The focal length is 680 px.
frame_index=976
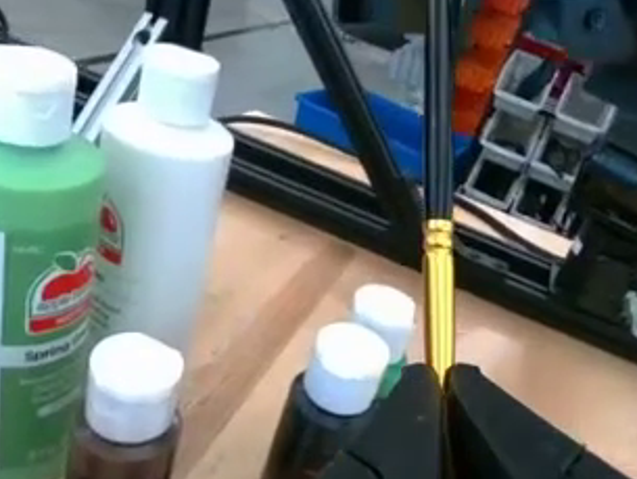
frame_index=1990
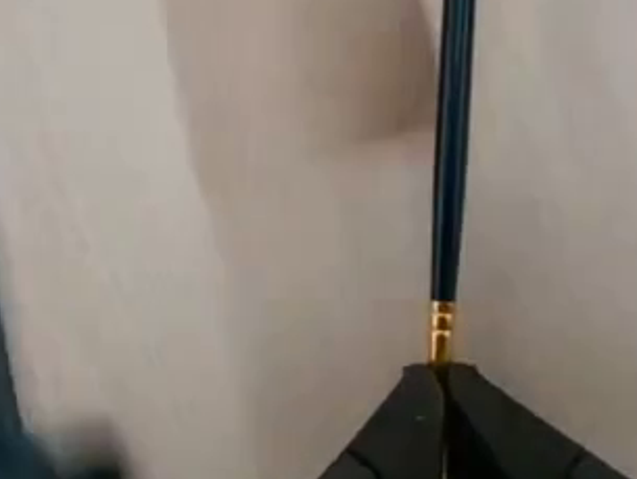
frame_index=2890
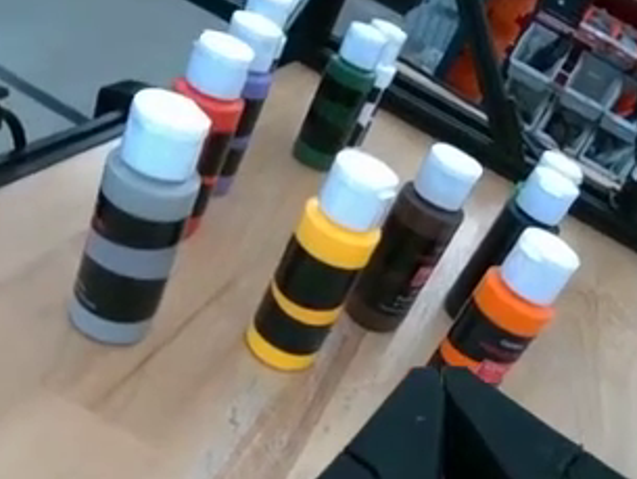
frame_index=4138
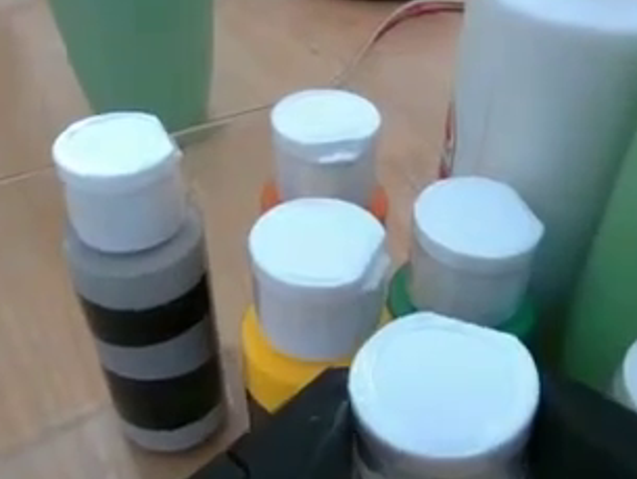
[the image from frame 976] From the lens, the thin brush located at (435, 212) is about 113 mm away.
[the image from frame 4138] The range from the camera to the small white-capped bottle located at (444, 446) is 86 mm.
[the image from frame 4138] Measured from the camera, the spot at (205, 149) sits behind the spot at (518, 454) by 250 mm.
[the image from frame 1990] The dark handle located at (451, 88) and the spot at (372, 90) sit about 15 mm from each other.
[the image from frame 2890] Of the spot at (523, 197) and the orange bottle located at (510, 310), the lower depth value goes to the orange bottle located at (510, 310).
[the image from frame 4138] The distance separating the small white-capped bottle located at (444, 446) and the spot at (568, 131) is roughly 80 mm.
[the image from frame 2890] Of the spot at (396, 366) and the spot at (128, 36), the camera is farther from the spot at (128, 36).
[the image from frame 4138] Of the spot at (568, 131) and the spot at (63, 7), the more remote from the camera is the spot at (63, 7).
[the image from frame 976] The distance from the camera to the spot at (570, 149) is 2022 mm.
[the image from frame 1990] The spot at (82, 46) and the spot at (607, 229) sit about 105 mm from each other.
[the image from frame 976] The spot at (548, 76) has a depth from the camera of 2032 mm.
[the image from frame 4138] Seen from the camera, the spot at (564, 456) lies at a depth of 84 mm.
